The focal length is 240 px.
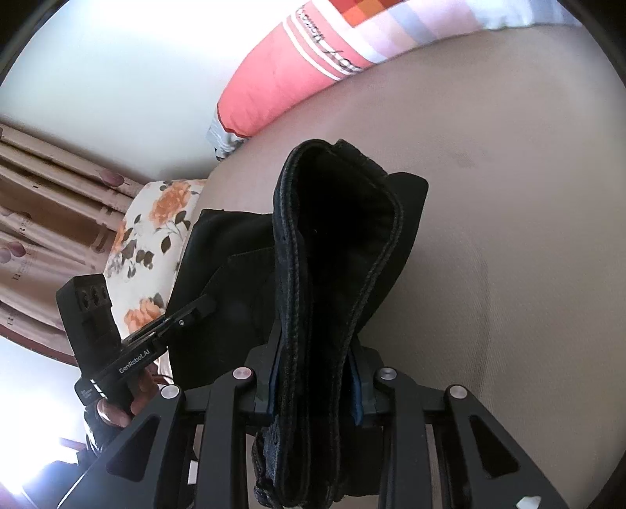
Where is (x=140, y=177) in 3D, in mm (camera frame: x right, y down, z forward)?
(-847, -441, 917)

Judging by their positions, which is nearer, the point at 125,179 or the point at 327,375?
the point at 327,375

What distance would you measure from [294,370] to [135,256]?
2.609ft

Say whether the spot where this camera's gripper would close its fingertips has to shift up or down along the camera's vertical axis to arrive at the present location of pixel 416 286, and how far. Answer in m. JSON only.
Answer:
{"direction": "up", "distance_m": 0.022}

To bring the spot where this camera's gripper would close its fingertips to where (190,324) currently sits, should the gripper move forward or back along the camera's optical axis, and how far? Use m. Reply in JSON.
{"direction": "forward", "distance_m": 0.065}

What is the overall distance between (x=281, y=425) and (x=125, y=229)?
3.061 feet

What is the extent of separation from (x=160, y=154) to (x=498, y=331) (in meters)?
1.06

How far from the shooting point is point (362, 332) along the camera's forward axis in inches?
7.01

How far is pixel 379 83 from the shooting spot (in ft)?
0.86

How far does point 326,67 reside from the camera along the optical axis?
0.956ft

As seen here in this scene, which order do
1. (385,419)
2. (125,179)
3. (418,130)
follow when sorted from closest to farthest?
(385,419) < (418,130) < (125,179)

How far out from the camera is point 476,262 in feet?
0.44

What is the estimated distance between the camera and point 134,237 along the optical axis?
66.3cm

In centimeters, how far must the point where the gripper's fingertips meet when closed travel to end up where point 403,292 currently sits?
7.8

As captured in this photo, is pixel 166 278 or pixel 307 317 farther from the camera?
pixel 166 278

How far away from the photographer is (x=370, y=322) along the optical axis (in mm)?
177

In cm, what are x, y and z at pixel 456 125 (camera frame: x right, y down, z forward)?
(13.5, -13.1, 16.7)

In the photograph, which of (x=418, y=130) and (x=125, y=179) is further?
(x=125, y=179)

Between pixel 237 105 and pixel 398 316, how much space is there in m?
0.52

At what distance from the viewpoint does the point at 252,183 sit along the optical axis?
41.6cm

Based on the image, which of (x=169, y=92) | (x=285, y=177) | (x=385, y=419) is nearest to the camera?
(x=385, y=419)

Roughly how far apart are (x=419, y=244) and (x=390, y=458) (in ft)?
0.51

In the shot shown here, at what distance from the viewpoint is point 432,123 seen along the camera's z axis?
187 millimetres

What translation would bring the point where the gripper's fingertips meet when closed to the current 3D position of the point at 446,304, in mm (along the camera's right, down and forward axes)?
(89, -11, 13)

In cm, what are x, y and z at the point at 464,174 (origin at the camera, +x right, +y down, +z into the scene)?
(12.2, -7.4, 15.5)

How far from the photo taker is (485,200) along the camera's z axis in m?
0.14

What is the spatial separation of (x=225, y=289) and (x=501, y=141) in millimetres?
281
